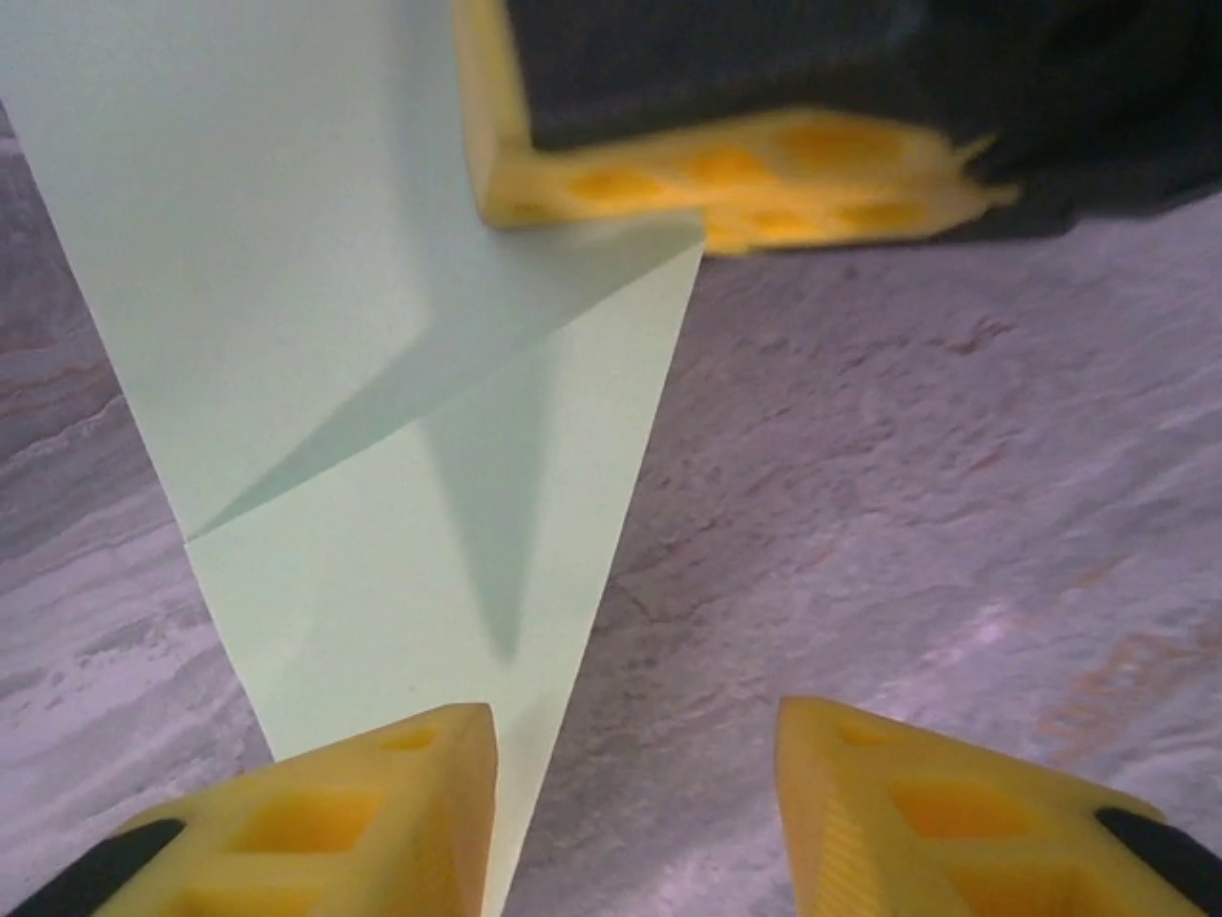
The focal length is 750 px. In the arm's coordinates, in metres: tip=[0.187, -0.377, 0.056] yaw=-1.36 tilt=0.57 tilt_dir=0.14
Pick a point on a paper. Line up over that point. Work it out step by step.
Paper: at (344, 344)
Where the gripper would land: (620, 686)
Offset right in the picture: about -0.047 m
Offset up in the picture: about 0.058 m
Picture right, in the arm's axes = (cos(yaw), sin(yaw)) = (cos(-1.36), sin(-1.36)) = (0.209, -0.978)
Picture up, in the arm's axes = (-sin(yaw), cos(yaw)) = (0.978, 0.209)
Move = offset right * picture right + offset up * picture up = -0.047 * (0.209, -0.978) + 0.058 * (0.978, 0.209) = (0.047, 0.058) m
Goal = tip + move = (0.187, -0.377) + (0.047, 0.058) = (0.234, -0.319) m
Distance to move = sqrt(0.047^2 + 0.058^2) = 0.075 m
Lined up to begin with (within 0.02 m)? 0.075 >= 0.02, so no
